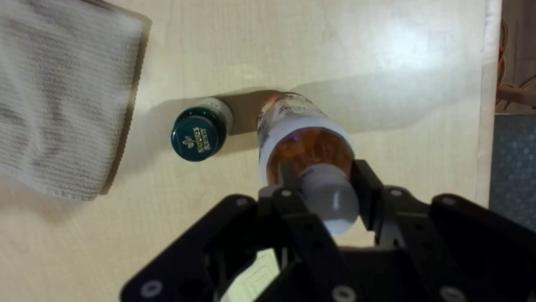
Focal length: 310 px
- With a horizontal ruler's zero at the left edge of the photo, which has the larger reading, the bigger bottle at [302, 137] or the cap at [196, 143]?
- The bigger bottle
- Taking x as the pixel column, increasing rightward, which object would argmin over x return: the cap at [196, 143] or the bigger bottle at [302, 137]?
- The cap
